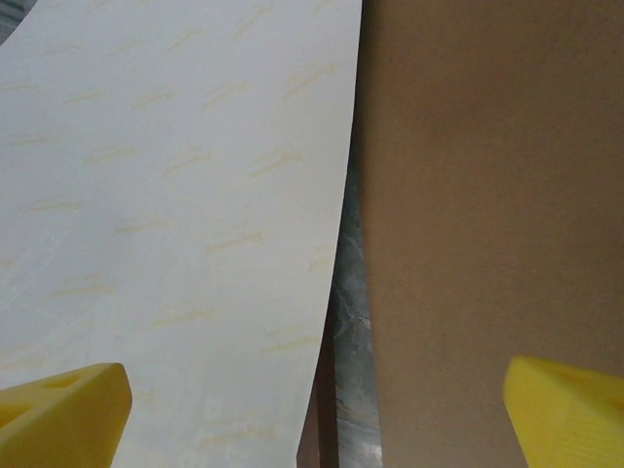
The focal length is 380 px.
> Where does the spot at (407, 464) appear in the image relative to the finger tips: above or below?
below
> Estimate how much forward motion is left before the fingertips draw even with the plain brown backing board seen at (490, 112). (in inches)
approx. 3.3 in
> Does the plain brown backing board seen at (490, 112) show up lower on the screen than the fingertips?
no
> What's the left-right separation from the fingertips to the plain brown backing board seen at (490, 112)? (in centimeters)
right 6.9 cm
